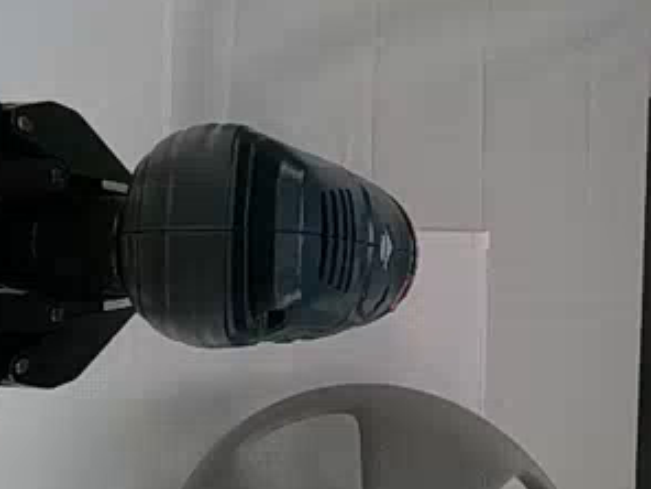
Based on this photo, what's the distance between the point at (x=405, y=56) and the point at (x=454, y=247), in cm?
68.2 cm

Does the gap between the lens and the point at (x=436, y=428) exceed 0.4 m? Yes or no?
no

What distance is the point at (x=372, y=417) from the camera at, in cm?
29.4 cm

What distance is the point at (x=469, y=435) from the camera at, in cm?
29.1 cm

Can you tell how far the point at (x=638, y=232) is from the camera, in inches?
38.7 in

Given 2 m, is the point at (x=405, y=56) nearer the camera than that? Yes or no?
yes

